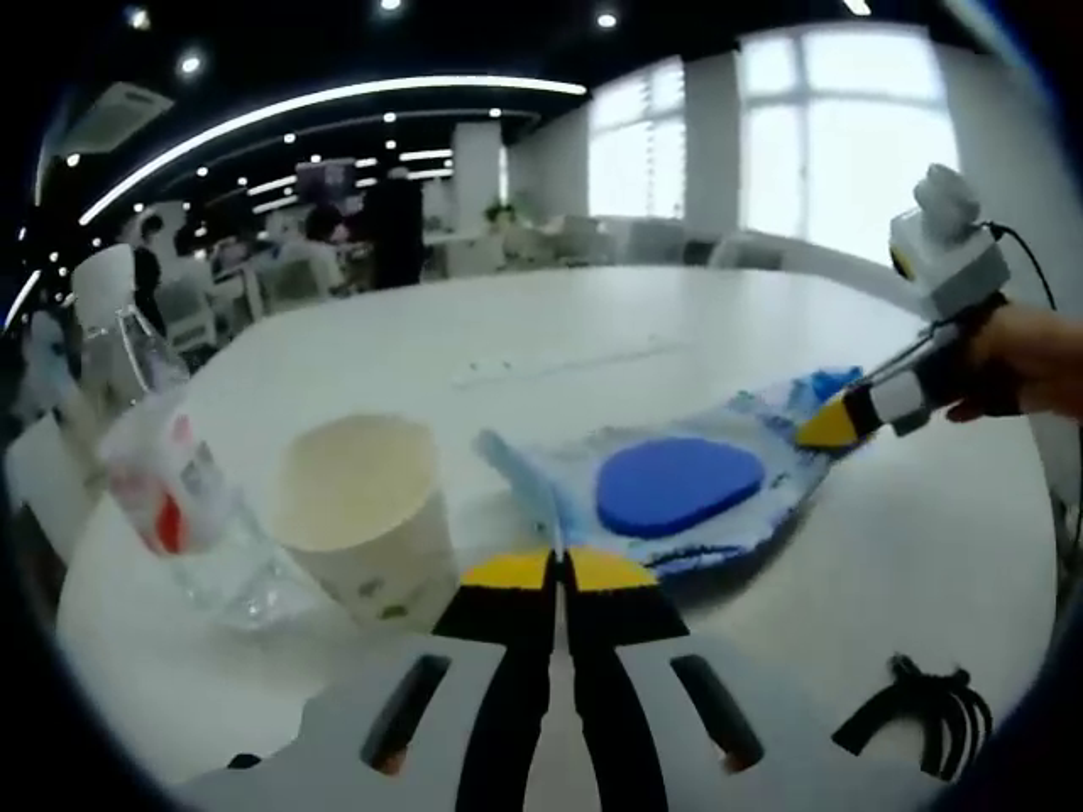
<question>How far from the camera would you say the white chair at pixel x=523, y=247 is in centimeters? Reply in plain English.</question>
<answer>About 303.0cm from the camera.</answer>
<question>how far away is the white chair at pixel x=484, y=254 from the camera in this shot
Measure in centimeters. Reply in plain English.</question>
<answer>Estimated at 278.6cm.</answer>
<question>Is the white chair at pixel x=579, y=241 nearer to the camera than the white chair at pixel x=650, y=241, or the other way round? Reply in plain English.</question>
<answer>The white chair at pixel x=650, y=241 is closer to the camera.</answer>
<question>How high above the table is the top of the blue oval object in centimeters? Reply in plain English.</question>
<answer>It reaches 2.1cm.</answer>
